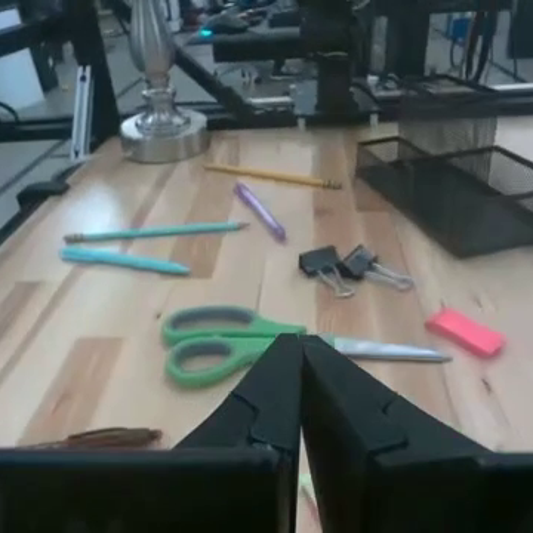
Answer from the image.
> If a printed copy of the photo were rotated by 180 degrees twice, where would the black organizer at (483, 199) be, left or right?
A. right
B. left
A.
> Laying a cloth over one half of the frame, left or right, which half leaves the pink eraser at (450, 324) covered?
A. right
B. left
A.
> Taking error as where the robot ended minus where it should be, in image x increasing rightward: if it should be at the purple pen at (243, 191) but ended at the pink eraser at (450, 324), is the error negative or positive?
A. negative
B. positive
B.
